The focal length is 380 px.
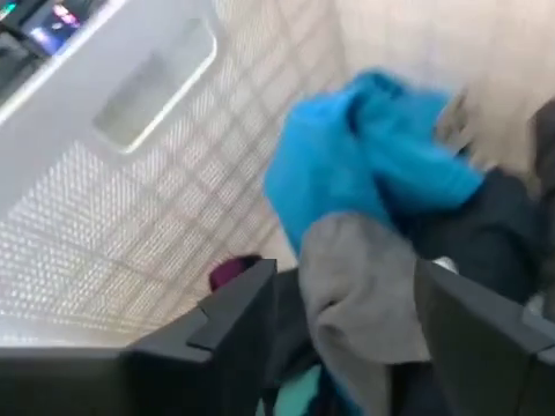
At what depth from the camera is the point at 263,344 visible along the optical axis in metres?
0.085

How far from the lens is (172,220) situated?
0.249 metres

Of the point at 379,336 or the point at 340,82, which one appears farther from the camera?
the point at 340,82

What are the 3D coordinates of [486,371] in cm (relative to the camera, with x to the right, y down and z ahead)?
(3.9, 3.1, 6.5)

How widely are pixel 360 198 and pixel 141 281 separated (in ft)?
0.492

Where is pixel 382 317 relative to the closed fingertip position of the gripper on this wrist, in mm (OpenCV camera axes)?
(26, 28, 55)

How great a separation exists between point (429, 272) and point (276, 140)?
220 mm

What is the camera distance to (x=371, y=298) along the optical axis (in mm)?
165

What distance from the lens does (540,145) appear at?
20.0 centimetres

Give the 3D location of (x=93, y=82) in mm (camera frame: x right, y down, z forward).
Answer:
(-84, -58, 180)

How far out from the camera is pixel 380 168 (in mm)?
192

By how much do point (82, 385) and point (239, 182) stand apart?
250 millimetres

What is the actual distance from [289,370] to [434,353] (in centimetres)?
15.2

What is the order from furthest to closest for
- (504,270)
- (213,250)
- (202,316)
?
1. (213,250)
2. (504,270)
3. (202,316)

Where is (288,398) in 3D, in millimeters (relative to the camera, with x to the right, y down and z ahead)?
(7, 115, 224)

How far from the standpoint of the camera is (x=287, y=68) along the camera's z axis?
10.66 inches

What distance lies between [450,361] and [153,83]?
18.9 centimetres

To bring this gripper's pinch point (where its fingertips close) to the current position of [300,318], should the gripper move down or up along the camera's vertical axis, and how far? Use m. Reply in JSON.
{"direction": "down", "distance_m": 0.046}

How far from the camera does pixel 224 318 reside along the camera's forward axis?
7.0 centimetres

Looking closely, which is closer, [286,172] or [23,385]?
[23,385]

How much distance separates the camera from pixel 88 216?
0.204 meters

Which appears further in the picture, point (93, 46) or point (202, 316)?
point (93, 46)

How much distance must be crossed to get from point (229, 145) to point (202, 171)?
0.027m

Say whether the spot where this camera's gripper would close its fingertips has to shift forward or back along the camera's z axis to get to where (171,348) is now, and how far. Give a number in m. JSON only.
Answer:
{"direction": "back", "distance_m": 0.047}

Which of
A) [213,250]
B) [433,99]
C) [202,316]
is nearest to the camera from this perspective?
[202,316]

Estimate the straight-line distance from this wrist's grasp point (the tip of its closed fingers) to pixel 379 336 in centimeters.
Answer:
7.1

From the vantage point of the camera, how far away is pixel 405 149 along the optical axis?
18.6 cm
